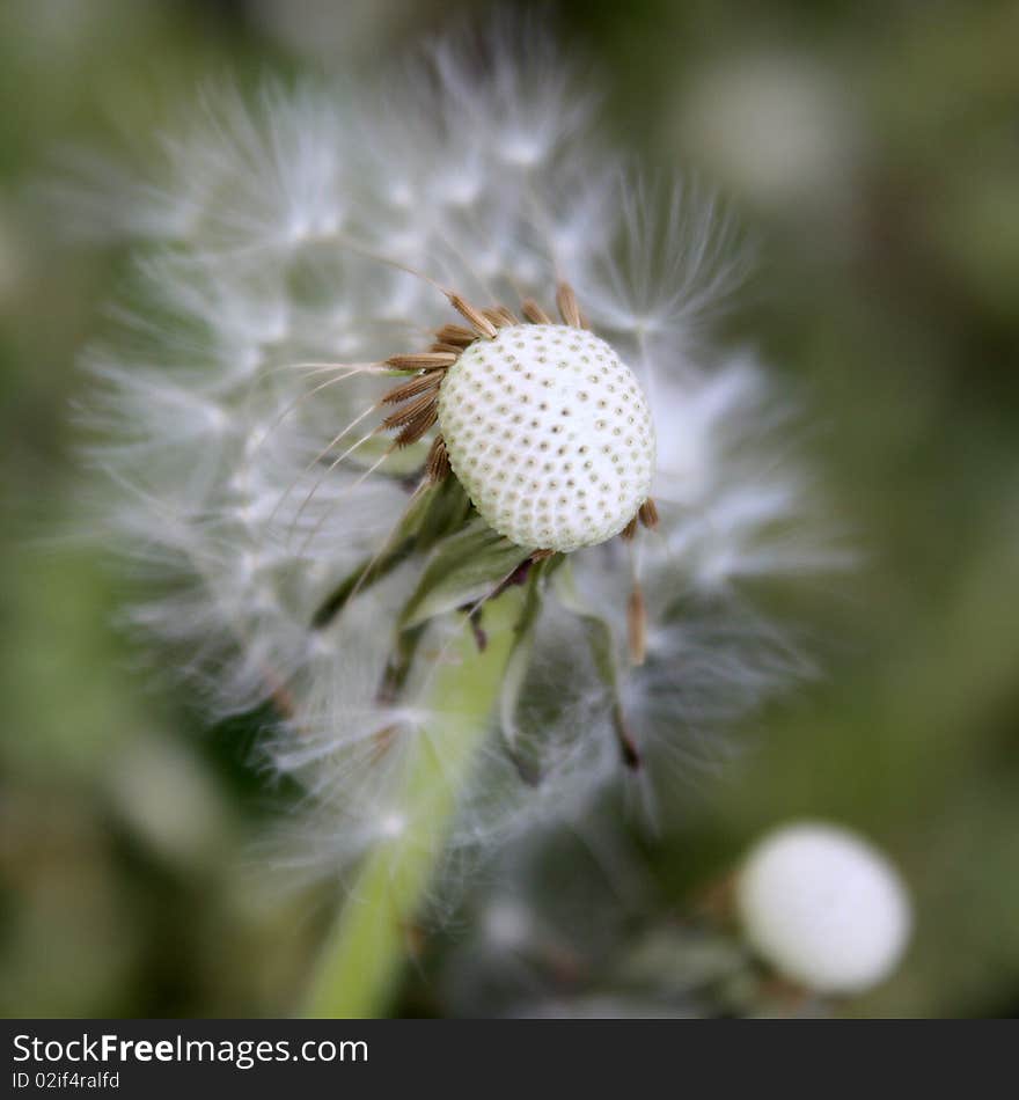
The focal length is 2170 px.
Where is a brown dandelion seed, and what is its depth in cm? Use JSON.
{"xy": [637, 625], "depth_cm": 10.1}
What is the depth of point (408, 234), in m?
0.11
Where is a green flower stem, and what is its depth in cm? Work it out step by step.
Position in the image: (429, 829)
Edges: (338, 1017), (512, 589)
Apparent size = √((512 - 338)² + (1017 - 589)²) = 462 px
Actual size ≈ 2.2 cm
Depth = focal length × actual size / apparent size = 2170 × 2.2 / 462 = 10.3 cm
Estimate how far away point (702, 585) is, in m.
0.11
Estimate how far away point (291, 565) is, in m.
0.10
